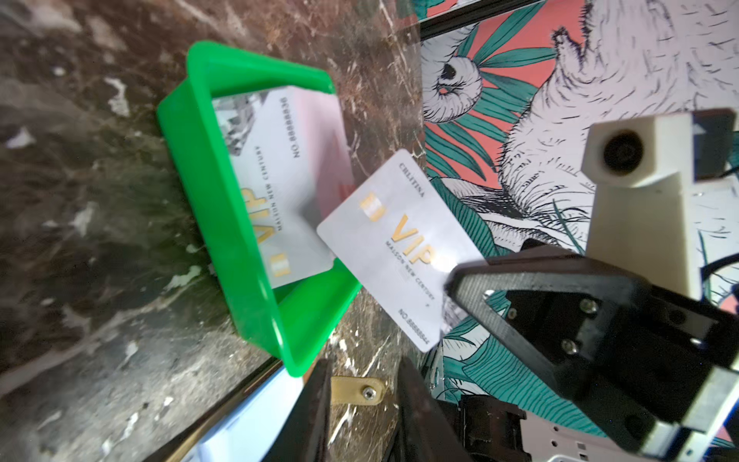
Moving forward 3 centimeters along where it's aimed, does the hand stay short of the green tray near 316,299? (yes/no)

yes

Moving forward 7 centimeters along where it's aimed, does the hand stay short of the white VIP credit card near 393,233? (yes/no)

no

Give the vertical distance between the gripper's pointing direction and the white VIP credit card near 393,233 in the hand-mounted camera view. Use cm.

up 3 centimeters

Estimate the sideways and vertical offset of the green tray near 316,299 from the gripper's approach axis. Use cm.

left 3 centimeters / down 3 centimeters

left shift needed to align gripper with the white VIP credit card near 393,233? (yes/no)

no

